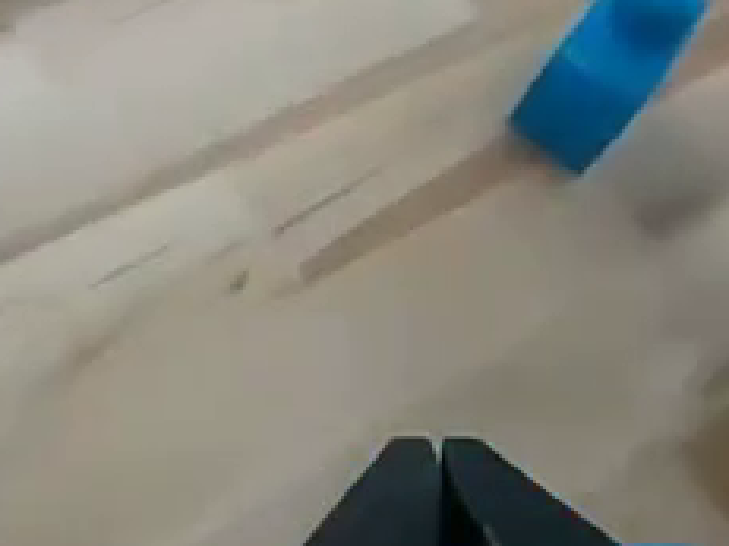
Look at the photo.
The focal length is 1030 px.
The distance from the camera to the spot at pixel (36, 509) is 9in.
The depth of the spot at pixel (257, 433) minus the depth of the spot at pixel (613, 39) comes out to -2in.
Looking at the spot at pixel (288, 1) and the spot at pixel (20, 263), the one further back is the spot at pixel (288, 1).
